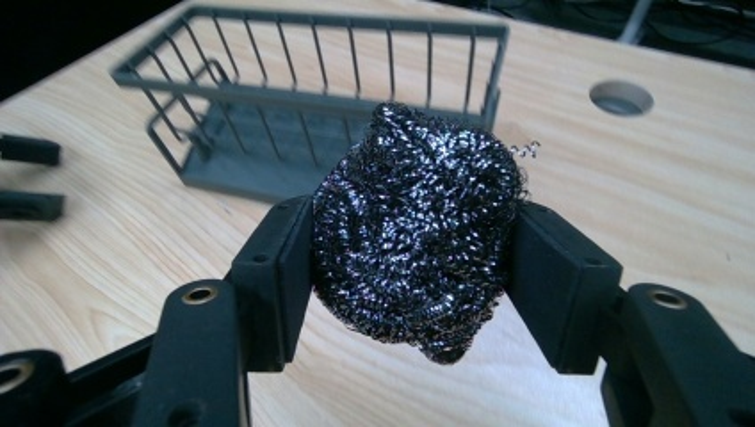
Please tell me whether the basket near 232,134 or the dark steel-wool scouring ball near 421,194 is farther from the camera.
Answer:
The basket
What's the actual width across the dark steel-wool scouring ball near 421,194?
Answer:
5.0 centimeters
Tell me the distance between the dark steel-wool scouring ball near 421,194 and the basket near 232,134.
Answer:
25.5 centimeters
